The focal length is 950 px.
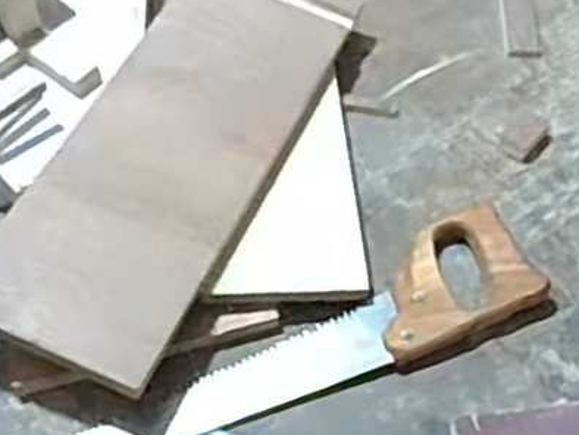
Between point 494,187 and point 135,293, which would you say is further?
point 494,187

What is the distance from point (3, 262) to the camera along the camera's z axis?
700 millimetres

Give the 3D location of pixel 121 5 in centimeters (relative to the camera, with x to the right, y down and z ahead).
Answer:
(-16.0, -20.1, 92.1)

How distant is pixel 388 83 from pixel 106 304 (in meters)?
0.363

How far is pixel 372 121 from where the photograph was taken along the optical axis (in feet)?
2.864

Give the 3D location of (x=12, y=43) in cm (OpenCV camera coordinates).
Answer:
(-25.2, -15.8, 88.2)

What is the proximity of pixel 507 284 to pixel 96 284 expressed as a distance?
32.6cm

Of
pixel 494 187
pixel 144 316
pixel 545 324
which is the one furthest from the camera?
pixel 494 187

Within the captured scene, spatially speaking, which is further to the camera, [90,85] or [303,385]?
[90,85]

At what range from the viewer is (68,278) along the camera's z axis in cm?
69.8

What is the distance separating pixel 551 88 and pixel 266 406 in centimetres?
42.3

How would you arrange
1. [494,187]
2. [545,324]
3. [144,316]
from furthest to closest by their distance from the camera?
[494,187]
[545,324]
[144,316]

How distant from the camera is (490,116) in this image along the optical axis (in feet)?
2.900

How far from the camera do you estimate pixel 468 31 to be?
0.946 metres

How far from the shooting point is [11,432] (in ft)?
2.302

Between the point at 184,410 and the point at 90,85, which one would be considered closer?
the point at 184,410

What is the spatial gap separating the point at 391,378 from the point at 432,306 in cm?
6.6

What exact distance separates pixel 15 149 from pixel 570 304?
480 mm

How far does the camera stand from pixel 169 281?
27.67 inches

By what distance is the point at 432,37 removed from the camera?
92.9 cm

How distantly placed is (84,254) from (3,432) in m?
0.145

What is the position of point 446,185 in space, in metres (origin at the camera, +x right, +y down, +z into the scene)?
(0.137, -0.027, 0.834)

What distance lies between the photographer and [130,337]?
26.83 inches
